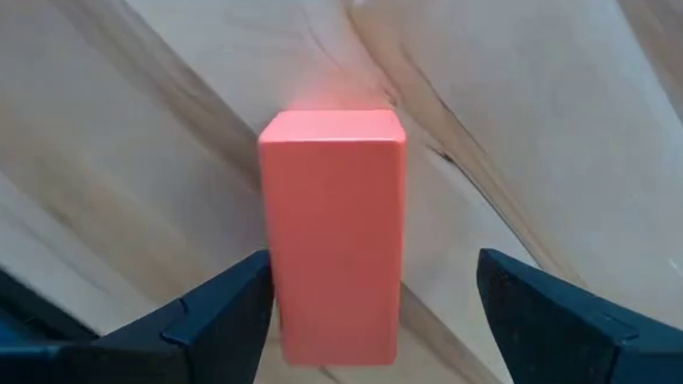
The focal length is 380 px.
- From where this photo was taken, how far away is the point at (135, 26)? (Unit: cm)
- roughly 9cm
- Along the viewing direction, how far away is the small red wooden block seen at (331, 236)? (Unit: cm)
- roughly 8cm
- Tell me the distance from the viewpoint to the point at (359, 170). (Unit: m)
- roughly 0.08m
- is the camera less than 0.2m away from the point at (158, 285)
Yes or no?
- yes
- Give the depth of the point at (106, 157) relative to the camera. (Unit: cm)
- roughly 11cm
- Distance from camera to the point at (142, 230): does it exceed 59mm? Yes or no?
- yes
